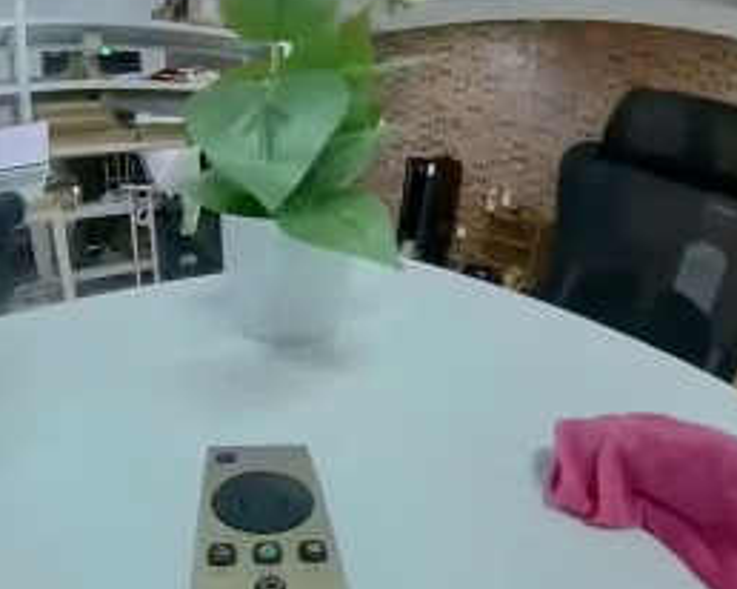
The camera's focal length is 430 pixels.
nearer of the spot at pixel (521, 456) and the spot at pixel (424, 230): spot at pixel (521, 456)
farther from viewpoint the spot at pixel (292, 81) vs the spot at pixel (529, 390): spot at pixel (529, 390)
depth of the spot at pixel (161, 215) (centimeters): 251.0
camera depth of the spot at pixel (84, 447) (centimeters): 16.2
